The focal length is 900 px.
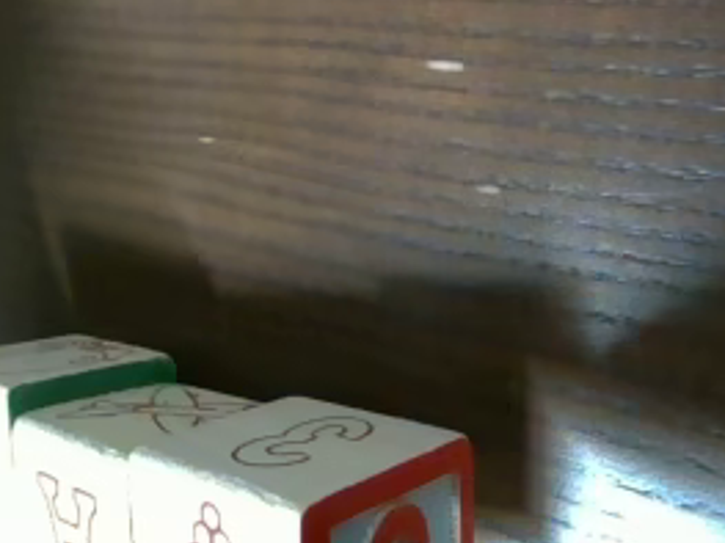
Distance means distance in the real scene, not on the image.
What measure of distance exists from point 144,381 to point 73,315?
3.3cm

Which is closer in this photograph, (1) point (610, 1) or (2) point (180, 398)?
(1) point (610, 1)

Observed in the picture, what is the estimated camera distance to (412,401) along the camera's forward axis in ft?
0.427

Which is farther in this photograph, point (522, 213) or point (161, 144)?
point (161, 144)

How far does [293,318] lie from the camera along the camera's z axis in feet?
0.460

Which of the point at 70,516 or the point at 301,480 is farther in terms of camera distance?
the point at 70,516

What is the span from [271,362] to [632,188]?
2.50 inches

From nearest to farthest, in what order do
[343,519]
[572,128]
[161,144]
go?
[343,519], [572,128], [161,144]

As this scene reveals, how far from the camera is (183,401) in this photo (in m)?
0.129

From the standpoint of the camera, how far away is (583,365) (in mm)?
116

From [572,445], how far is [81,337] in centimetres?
8.6

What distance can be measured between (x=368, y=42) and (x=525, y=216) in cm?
3.4

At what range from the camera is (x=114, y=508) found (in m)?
0.109

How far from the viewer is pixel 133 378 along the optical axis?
0.143 meters

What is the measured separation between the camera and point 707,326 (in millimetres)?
107

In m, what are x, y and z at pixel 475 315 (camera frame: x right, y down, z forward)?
(0.016, 0.006, 0.123)

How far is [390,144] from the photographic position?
0.417 ft

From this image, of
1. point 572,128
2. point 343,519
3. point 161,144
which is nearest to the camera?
point 343,519

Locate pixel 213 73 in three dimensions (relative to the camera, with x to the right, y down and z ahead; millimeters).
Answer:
(-24, -31, 143)

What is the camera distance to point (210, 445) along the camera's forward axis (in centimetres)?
10.7

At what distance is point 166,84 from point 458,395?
0.231 ft

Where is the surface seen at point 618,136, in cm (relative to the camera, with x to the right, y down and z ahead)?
(3.1, -1.6, 11.0)

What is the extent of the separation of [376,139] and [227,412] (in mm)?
44
